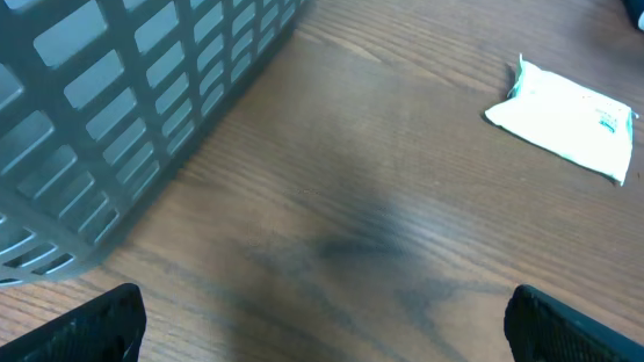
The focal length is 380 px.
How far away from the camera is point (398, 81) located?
1.166 ft

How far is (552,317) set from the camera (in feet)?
0.248

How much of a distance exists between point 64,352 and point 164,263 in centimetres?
19.0

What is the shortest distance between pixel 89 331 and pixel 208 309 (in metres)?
0.174

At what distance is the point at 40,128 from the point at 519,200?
1.054 ft

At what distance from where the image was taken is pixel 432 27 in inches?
15.77

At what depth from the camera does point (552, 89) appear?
338 millimetres

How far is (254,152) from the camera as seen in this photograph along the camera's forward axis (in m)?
0.299

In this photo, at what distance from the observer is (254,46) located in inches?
10.76

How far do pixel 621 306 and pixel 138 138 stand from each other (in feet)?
1.145

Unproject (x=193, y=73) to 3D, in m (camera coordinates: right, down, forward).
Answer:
(-0.073, -0.061, 0.212)

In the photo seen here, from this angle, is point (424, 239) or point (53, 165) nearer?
point (53, 165)

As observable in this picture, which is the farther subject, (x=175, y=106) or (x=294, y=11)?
(x=294, y=11)

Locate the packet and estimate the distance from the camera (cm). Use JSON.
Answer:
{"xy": [566, 121], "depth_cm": 32.5}

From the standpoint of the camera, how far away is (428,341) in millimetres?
250

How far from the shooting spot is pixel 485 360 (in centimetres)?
25.0

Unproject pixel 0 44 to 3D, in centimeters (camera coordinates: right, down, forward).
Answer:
(-9.2, -3.9, 10.5)

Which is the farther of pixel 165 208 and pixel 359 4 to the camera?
pixel 359 4
